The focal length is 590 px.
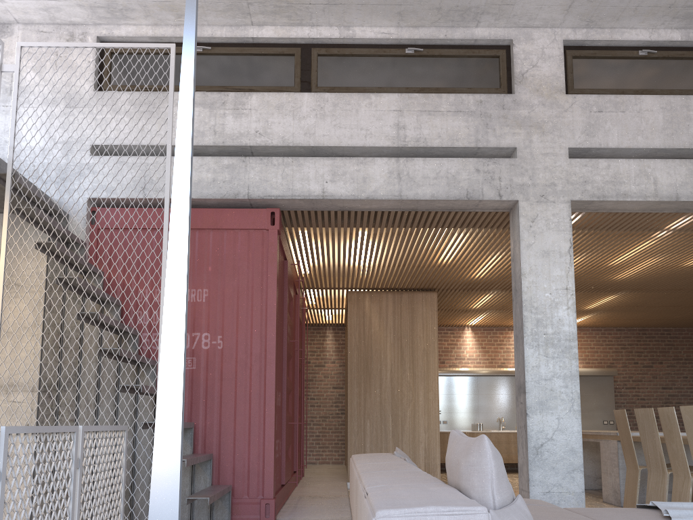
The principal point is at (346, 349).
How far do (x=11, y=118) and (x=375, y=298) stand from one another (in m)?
5.95

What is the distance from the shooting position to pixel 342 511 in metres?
6.26

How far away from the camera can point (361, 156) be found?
624cm

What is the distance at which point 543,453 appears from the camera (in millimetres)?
5654

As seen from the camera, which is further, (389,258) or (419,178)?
(389,258)

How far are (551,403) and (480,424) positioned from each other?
725cm

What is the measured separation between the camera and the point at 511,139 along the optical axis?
238 inches

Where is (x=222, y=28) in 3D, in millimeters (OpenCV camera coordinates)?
(-1283, -3336, 6164)

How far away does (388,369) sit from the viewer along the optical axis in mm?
9666

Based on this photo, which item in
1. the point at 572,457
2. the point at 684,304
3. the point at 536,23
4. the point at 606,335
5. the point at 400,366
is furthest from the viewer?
the point at 606,335

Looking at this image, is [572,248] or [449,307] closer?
[572,248]

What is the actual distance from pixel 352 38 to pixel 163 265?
3272 mm

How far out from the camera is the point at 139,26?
242 inches

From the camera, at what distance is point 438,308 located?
11.8 metres

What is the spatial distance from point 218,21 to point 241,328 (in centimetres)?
318

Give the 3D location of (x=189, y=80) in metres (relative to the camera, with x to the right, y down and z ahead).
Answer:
(-0.53, -0.91, 2.02)

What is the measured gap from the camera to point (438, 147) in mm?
6037

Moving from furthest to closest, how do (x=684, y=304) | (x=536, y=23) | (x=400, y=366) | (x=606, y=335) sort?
(x=606, y=335)
(x=684, y=304)
(x=400, y=366)
(x=536, y=23)

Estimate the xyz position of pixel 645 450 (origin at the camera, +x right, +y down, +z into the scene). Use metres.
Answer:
(3.20, 1.08, 6.35)

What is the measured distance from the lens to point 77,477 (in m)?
3.76

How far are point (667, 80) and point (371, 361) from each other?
17.9 feet

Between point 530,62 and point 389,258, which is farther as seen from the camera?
point 389,258

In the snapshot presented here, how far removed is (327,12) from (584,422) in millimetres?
10310
